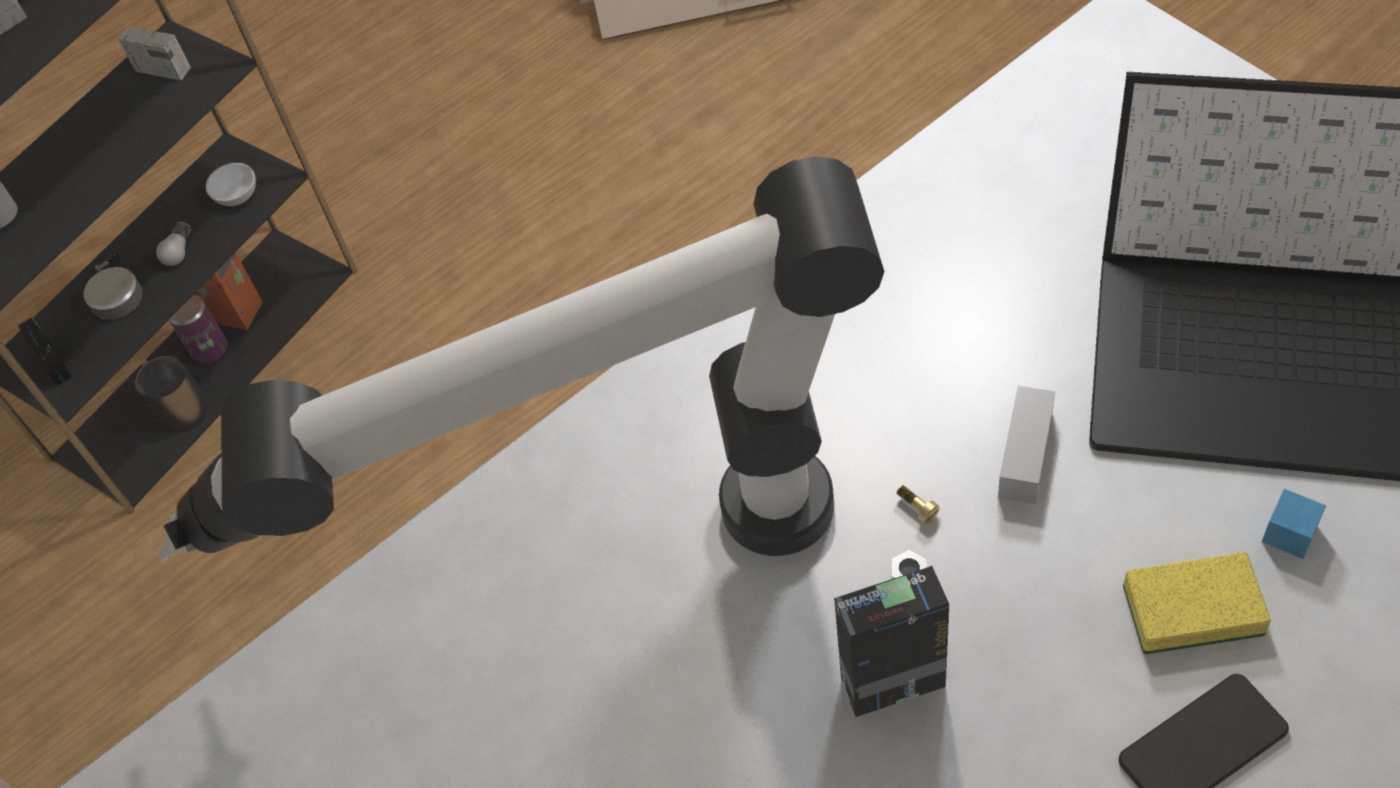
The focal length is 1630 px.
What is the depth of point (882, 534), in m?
1.584
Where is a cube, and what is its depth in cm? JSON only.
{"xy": [1293, 523], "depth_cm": 149.9}
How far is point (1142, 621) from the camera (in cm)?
147.3
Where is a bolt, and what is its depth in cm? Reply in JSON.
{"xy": [919, 504], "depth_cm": 157.8}
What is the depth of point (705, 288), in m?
1.250
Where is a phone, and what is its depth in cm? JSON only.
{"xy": [1206, 739], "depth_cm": 142.7}
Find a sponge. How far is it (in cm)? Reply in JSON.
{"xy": [1196, 603], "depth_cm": 147.7}
